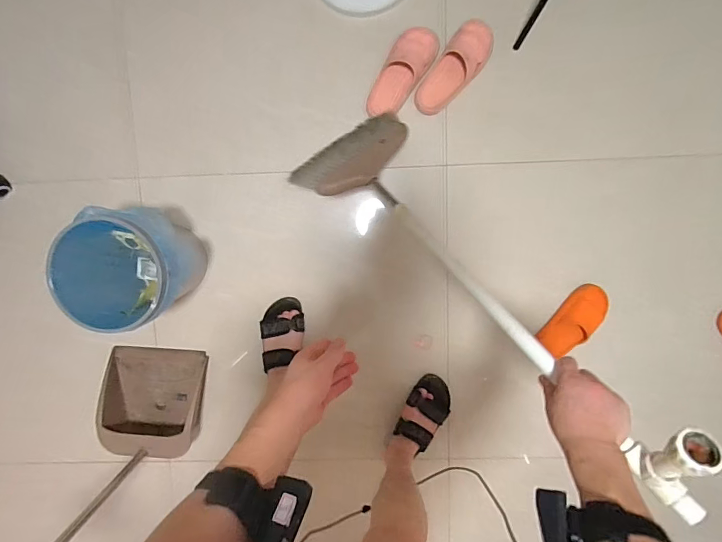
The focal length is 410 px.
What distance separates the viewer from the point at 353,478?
1.07 m

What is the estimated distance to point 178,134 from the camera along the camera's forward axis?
3.475 ft

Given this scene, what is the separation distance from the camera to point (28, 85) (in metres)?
1.13

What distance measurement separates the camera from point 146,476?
107.4 cm

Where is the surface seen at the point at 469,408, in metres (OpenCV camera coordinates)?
(0.297, 0.376, 1.115)

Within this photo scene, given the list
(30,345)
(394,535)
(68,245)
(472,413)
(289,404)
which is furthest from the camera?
(30,345)

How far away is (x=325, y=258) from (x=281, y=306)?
17.5 centimetres

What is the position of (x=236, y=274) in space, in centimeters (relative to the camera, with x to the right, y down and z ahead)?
(-33.7, 0.9, 110.9)

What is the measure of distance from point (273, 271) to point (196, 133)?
1.345 feet

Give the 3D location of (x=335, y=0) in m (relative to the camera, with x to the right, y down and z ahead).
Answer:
(-0.061, -0.641, 0.969)

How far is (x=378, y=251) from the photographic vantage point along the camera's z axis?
3.442 feet

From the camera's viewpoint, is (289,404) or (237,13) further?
(237,13)

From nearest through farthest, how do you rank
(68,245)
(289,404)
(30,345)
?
(289,404) → (68,245) → (30,345)

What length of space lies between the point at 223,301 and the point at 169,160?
39.7 centimetres

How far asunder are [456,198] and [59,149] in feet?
3.64

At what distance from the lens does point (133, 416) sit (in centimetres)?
117.1

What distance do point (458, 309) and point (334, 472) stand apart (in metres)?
0.54

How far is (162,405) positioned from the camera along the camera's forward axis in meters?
1.15

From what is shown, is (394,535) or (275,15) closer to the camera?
(394,535)

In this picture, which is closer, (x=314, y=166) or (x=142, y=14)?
(x=314, y=166)

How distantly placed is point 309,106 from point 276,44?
0.564ft

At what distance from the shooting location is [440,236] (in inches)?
41.81

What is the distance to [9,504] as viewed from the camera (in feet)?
6.04
